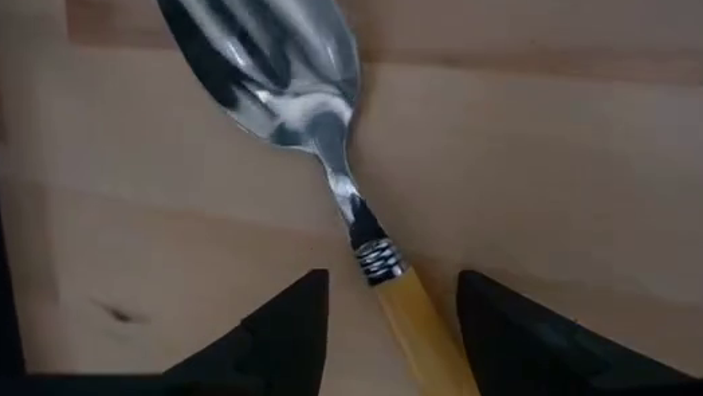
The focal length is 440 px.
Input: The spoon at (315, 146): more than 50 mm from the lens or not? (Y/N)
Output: Y
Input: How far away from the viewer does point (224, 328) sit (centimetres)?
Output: Around 15.2 cm
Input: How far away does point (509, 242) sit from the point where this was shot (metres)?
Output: Around 0.110 m
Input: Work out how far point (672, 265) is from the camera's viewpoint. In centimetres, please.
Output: Around 9.8 cm
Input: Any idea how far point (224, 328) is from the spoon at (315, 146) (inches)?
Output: Around 3.1 in
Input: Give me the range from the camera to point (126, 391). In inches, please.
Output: Around 1.3 in
